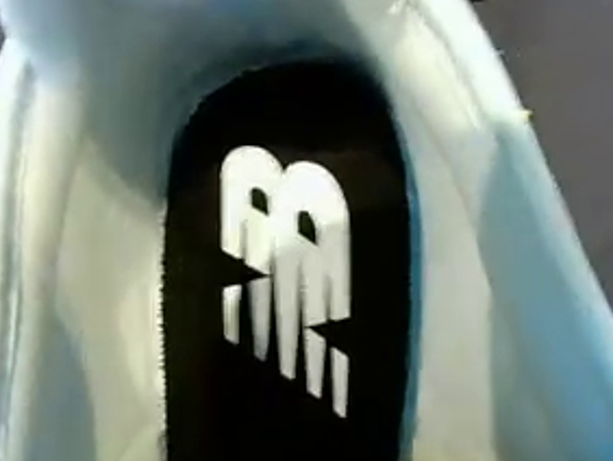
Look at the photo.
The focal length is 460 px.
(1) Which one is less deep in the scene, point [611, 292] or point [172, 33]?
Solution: Point [172, 33]
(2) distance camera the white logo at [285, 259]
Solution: Approximately 99 millimeters
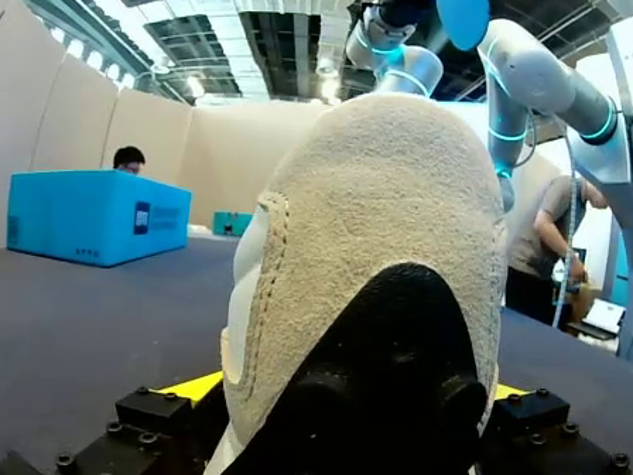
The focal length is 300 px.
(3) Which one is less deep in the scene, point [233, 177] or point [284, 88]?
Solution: Point [233, 177]
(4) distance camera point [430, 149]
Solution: Approximately 67 millimeters
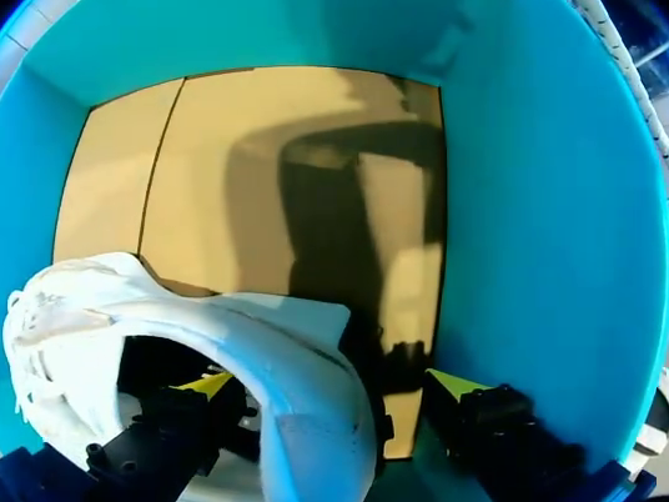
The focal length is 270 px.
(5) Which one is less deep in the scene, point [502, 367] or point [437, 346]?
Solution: Point [502, 367]
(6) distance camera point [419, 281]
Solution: Approximately 154 millimeters
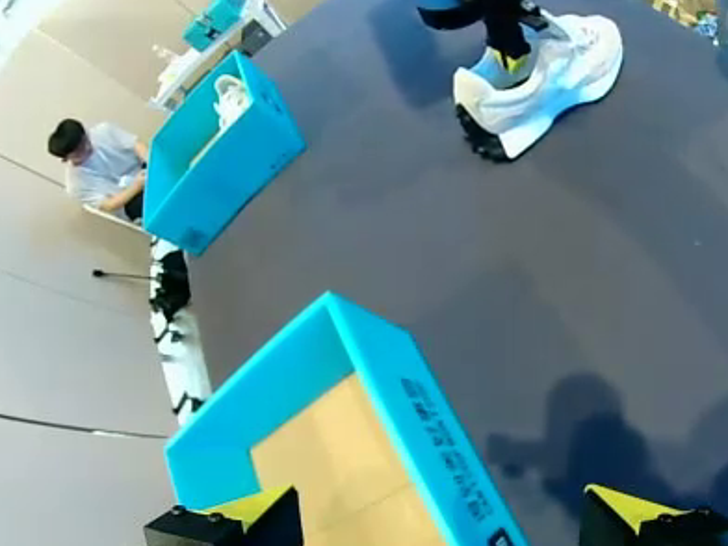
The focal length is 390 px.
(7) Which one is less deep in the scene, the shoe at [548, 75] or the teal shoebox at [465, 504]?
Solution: The teal shoebox
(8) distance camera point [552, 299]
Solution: Approximately 361 millimeters
